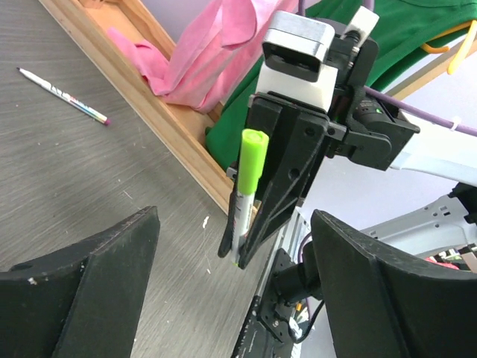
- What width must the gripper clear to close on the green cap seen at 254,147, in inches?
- 0.5 inches
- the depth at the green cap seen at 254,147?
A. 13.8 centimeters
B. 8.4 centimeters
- A.
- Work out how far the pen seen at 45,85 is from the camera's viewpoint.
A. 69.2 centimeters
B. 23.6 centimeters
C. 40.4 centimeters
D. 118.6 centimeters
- C.
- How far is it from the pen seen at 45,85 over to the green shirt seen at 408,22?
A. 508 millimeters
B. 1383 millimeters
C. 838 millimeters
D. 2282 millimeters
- A.
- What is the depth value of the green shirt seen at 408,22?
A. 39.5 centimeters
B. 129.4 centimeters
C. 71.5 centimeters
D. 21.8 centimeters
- A.
